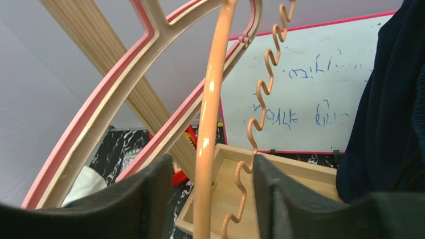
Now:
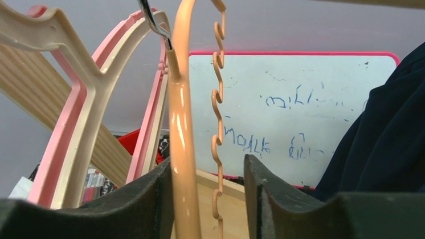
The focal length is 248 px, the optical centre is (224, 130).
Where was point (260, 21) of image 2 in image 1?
[276, 2]
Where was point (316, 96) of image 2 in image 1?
[335, 62]
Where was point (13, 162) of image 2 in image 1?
hidden
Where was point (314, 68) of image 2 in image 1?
[330, 36]
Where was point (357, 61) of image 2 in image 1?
[370, 23]
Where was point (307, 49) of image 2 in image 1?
[322, 21]
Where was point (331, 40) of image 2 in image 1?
[343, 9]
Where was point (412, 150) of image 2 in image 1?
[413, 60]
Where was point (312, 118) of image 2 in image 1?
[334, 84]
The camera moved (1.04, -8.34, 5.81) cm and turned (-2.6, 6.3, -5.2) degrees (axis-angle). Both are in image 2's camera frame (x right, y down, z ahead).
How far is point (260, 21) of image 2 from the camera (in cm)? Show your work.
Match in image 1: (276, 2)
Lens distortion: small
Without the rotation = (276, 2) rotated by (2.6, -6.3, 5.2) degrees = (261, -6)
Disparity in y = -6 - 21 = -27 px
Pixels from centre = -6 - 130 = -136 px
Depth = (focal length * move down - pixels from centre * move ahead) / disparity = (248 * (-8.34) - (-136) * 5.81) / (-27) = (-2068.32 - (-790.16)) / (-27) = -1278.16 / (-27) = 47.3 cm
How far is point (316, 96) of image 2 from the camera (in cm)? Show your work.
Match in image 1: (335, 62)
Lens distortion: small
Without the rotation = (335, 62) rotated by (2.6, -6.3, 5.2) degrees = (311, 62)
Disparity in y = 62 - 96 = -34 px
Pixels from centre = 62 - 130 = -68 px
Depth = (focal length * move down - pixels from centre * move ahead) / disparity = (248 * (-8.34) - (-68) * 5.81) / (-34) = (-2068.32 - (-395.08)) / (-34) = -1673.24 / (-34) = 49.2 cm
